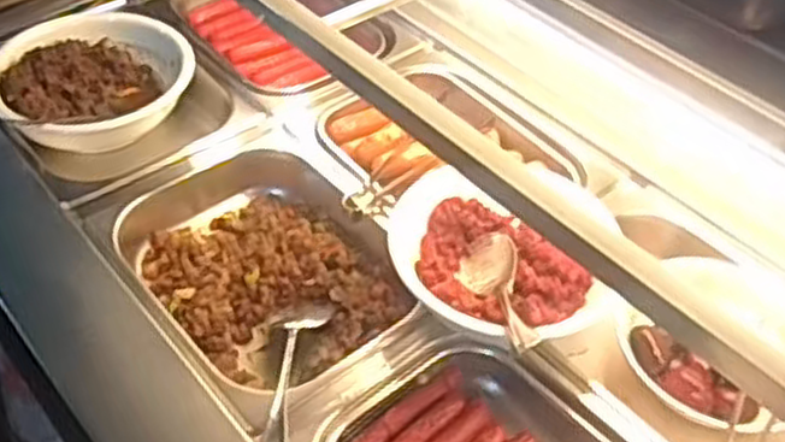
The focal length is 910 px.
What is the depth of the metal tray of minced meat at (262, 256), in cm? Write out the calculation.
Edge pixels: (190, 174), (312, 382)
Physical size ≈ 25.6 cm
Size in the image = √((312 − 190)² + (382 − 174)²) = 241 px
Distance = focal length × physical size / size in the image = 910 × 25.6 / 241 = 96.7 cm
